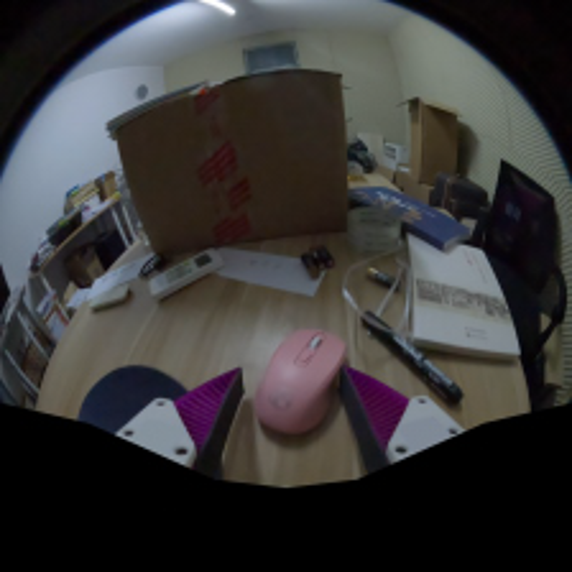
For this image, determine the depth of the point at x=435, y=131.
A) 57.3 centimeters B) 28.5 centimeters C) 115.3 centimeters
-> C
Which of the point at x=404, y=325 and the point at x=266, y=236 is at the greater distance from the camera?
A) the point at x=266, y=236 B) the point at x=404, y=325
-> A
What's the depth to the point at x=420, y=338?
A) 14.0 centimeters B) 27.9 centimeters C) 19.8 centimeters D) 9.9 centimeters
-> C
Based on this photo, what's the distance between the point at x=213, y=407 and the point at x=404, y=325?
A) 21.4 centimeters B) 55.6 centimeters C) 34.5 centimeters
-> A
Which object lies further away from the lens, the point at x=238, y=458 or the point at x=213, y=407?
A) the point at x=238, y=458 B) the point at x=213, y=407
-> A
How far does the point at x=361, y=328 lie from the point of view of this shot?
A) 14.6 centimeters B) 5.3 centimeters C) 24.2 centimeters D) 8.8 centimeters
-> C
